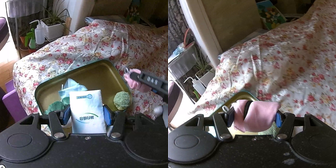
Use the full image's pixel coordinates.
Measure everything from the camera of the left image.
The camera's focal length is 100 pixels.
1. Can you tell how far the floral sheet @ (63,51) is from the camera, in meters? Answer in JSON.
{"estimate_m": 0.347}
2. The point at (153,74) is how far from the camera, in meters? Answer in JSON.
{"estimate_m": 0.433}
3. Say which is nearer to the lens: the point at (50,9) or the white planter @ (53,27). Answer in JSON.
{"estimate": "white planter @ (53,27)"}
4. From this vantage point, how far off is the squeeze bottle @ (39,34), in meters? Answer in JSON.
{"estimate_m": 0.471}
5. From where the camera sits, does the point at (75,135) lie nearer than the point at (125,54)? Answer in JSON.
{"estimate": true}
